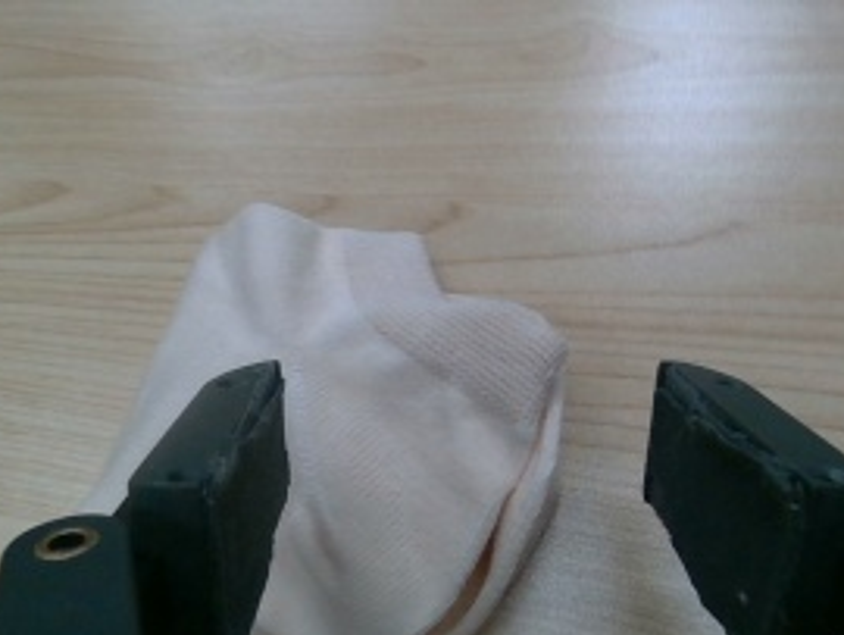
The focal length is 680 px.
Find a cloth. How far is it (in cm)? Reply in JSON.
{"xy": [423, 367], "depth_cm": 12.9}
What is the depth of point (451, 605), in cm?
12.1
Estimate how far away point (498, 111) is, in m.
0.189
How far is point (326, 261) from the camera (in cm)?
16.4
